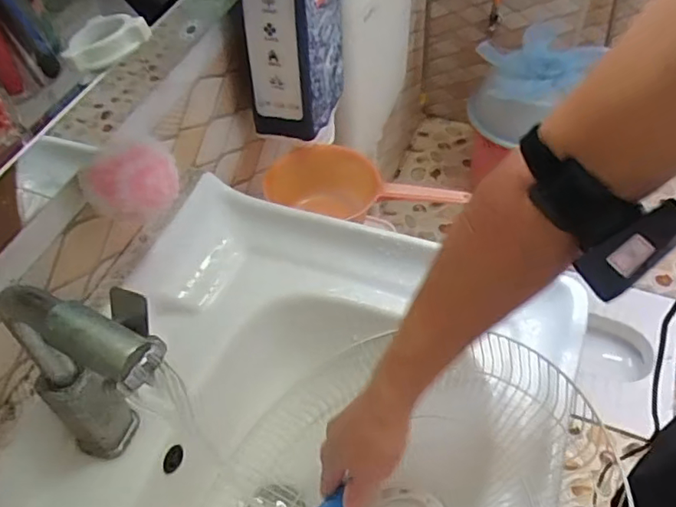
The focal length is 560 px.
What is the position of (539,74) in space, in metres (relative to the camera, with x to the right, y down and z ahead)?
(0.505, -0.447, 1.395)

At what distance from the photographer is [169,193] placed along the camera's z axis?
0.525 m

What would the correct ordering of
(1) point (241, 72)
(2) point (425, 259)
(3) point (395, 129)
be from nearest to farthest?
1. (2) point (425, 259)
2. (1) point (241, 72)
3. (3) point (395, 129)

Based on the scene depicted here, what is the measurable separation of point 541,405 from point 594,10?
1.653 m

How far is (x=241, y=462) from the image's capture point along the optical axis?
2.086 feet

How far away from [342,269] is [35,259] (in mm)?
314

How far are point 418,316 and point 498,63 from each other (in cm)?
125.6

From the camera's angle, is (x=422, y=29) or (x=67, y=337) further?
(x=422, y=29)

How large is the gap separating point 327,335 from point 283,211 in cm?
15.7

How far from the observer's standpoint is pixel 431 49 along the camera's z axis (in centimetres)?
170.1

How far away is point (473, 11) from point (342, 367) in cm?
136.4

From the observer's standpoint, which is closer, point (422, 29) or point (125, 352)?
point (125, 352)

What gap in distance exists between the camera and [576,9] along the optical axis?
1545 mm

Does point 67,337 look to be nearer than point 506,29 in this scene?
Yes

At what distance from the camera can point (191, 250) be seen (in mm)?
657

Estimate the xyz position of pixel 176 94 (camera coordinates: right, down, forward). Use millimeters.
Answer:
(-183, -180, 633)

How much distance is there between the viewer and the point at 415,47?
5.428 ft

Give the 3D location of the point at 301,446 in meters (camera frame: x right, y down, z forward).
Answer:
(-0.042, 0.222, 0.640)

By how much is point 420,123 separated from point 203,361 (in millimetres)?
1445

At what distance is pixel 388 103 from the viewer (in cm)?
103.5

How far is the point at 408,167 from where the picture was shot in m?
1.825

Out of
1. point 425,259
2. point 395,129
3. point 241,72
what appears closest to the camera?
point 425,259

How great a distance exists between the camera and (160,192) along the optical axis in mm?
514
